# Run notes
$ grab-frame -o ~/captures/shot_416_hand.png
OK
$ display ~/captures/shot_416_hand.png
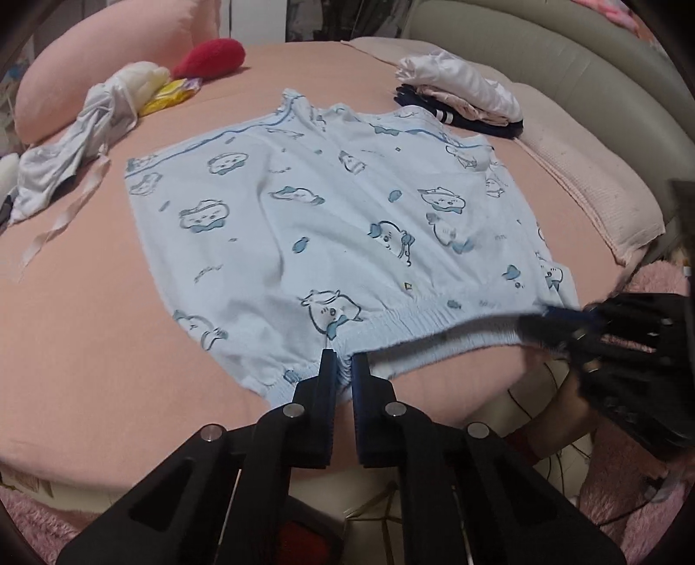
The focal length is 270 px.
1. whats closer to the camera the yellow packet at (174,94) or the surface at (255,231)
The surface at (255,231)
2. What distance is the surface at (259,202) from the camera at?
Approximately 18 centimeters
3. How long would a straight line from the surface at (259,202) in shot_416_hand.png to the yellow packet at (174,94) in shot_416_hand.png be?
Approximately 43 centimeters
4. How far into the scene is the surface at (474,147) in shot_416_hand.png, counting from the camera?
Approximately 28 centimeters
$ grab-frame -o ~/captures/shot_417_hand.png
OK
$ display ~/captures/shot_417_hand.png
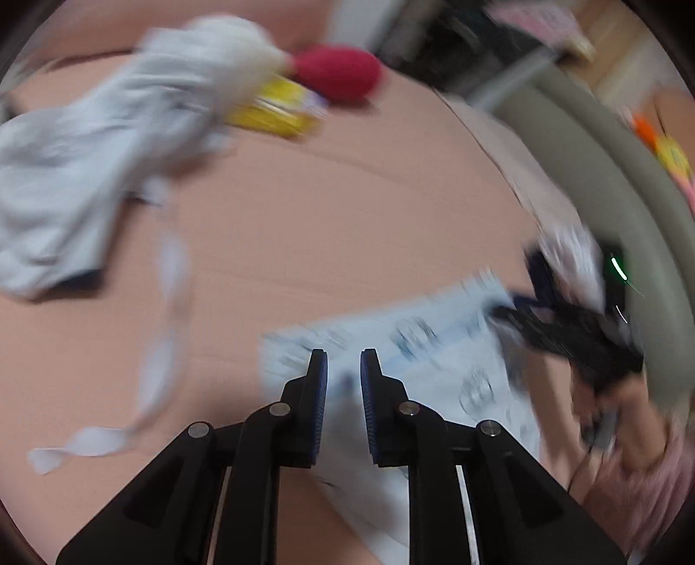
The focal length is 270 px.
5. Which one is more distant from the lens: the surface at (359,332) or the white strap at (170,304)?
The surface at (359,332)
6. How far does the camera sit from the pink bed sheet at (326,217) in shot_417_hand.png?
Approximately 22 centimeters
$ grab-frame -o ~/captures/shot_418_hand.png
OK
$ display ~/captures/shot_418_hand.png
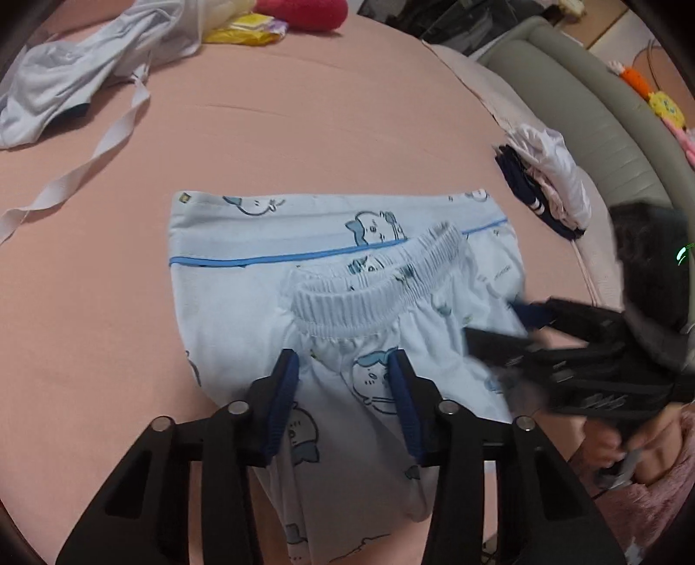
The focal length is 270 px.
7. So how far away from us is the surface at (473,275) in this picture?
Approximately 17 centimeters
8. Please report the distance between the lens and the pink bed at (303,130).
Approximately 19 centimeters
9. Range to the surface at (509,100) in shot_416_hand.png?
Approximately 32 centimeters
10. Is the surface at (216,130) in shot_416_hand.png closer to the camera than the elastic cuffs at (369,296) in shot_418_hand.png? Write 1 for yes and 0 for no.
0
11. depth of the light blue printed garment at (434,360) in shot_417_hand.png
Approximately 18 centimeters
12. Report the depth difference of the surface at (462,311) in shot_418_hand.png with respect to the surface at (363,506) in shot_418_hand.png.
Approximately 5 centimeters
